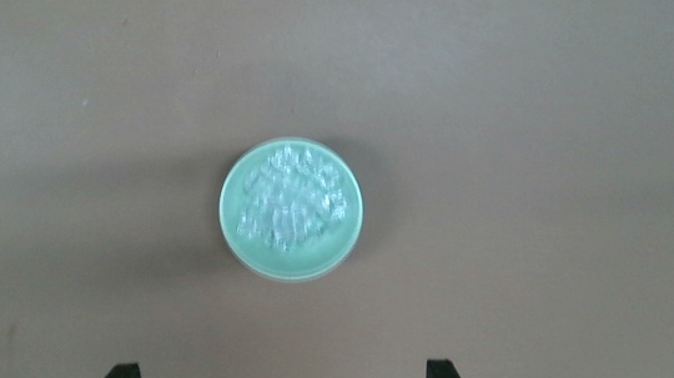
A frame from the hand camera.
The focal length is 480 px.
**Question:** What's the minimum gripper opening that fits around the pale green bowl?
**Answer:** About 134 millimeters across.

